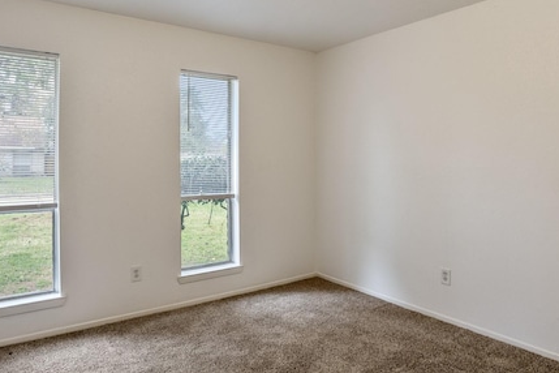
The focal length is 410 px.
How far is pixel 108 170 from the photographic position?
3362mm

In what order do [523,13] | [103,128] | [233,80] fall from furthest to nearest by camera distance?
[233,80] > [103,128] > [523,13]

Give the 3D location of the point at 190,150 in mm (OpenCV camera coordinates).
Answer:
(-822, -338, 3835)

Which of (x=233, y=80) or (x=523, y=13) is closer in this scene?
(x=523, y=13)

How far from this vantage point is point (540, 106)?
8.98 feet

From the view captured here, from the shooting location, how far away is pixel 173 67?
11.9 ft

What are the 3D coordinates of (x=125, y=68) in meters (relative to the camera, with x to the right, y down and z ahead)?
(-1.27, -0.98, 3.39)

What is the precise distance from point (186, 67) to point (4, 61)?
54.0 inches

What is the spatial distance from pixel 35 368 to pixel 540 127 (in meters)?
3.64

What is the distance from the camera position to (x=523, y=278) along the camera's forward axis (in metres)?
2.90

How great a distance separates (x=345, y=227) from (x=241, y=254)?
1104 millimetres

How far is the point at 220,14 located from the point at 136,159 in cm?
139

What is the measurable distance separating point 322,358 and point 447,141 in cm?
192

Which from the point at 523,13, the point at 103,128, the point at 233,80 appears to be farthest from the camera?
the point at 233,80

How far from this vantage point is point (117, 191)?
3417mm

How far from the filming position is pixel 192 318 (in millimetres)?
3492

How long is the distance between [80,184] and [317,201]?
2436mm

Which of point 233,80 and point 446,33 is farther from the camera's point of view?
point 233,80

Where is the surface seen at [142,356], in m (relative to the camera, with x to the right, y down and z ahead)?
(-0.92, 1.13, 2.85)

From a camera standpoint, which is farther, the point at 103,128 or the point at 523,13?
the point at 103,128

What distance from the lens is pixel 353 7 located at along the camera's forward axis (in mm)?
3135

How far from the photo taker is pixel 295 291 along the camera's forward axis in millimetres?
4181

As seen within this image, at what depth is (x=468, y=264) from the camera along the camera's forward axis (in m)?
3.23
